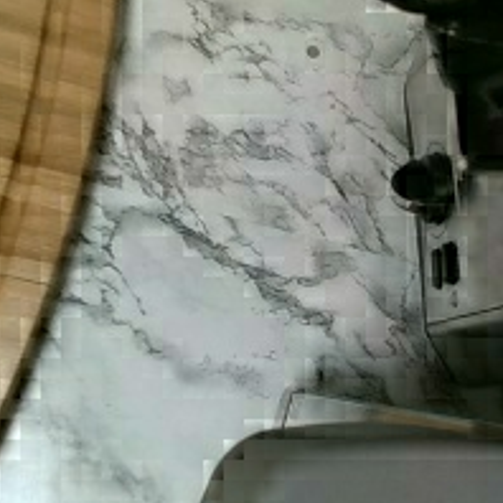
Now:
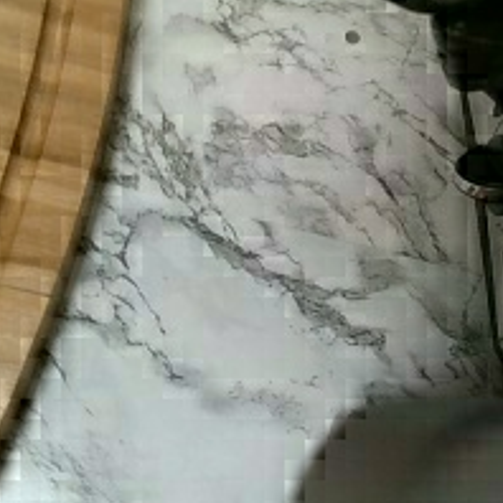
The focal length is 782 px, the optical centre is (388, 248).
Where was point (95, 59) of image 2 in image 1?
[85, 78]
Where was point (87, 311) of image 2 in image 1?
[79, 294]
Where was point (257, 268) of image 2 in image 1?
[225, 258]
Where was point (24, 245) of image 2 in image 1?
[25, 241]
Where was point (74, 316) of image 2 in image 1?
[68, 298]
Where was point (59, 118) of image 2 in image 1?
[54, 130]
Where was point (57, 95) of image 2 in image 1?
[52, 109]
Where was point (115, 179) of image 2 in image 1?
[102, 179]
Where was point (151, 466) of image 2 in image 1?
[133, 425]
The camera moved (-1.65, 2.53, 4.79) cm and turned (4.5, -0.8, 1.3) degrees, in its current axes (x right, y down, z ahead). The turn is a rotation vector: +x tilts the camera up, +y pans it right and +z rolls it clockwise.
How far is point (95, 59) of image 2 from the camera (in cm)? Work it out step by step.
Same point in image 1: (85, 78)
Lens distortion: small
Corrected for the turn = (85, 78) rotated by (-4.5, 0.8, -1.3) degrees = (98, 149)
Shift in y = 149 − 59 = 90 px
Pixels from centre = 149 − 248 = -99 px
Depth = (focal length × move down − pixels from centre × move ahead) ÷ shift = (782 × 2.53 − (-99) × 4.79) ÷ 90 = (1978.46 − (-474.21)) ÷ 90 = 2452.67 ÷ 90 = 27.3 cm
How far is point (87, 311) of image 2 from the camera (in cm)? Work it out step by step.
Same point in image 1: (79, 294)
Lens distortion: small
Corrected for the turn = (79, 294) rotated by (-4.5, 0.8, -1.3) degrees = (91, 363)
Shift in y = 363 − 311 = 52 px
Pixels from centre = 363 − 248 = 115 px
Depth = (focal length × move down − pixels from centre × move ahead) ÷ shift = (782 × 2.53 − 115 × 4.79) ÷ 52 = (1978.46 − 550.85) ÷ 52 = 1427.61 ÷ 52 = 27.5 cm
